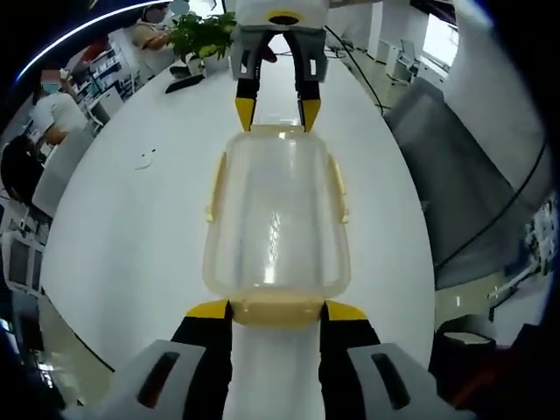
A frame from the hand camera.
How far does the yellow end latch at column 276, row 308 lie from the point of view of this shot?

108 millimeters, roughly.

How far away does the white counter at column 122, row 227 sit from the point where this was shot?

The camera is 279 millimeters from the white counter at column 122, row 227.

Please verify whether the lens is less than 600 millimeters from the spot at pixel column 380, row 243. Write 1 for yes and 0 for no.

1

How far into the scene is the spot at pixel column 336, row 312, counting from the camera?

It's 89 millimeters away.

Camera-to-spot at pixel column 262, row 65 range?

Its depth is about 582 millimeters.

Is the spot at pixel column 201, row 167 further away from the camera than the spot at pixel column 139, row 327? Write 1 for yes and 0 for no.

1

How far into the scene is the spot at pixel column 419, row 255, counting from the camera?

I'd say 231 millimeters.

